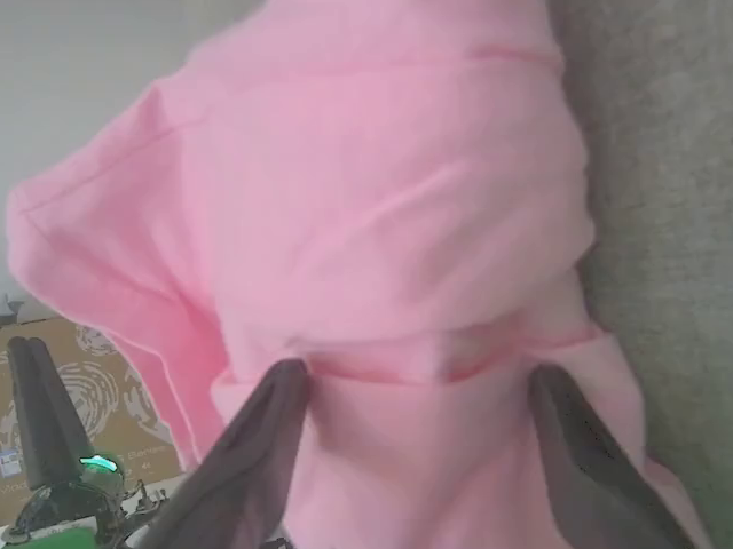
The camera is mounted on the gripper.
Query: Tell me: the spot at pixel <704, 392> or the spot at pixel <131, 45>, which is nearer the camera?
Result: spot at pixel <704, 392>
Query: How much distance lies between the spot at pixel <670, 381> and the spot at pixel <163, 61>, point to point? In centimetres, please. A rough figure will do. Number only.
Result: 199
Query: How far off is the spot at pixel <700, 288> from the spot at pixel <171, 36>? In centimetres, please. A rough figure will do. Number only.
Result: 204
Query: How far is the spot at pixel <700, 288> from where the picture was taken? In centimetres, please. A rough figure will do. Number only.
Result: 9
